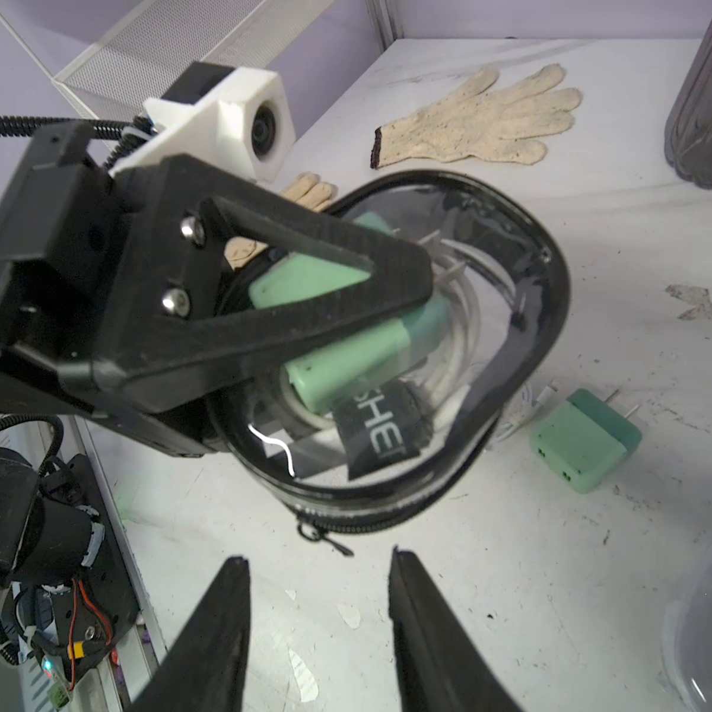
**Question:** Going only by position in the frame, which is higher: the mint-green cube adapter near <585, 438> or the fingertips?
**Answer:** the mint-green cube adapter near <585, 438>

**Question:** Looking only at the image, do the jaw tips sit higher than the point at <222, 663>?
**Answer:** yes

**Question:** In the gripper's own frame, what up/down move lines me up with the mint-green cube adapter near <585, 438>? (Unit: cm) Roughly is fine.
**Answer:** 6 centimetres down

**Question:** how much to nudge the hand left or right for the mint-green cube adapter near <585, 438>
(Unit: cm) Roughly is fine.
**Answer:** 16 centimetres right

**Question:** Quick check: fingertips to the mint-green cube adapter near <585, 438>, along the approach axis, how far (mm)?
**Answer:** about 130 millimetres

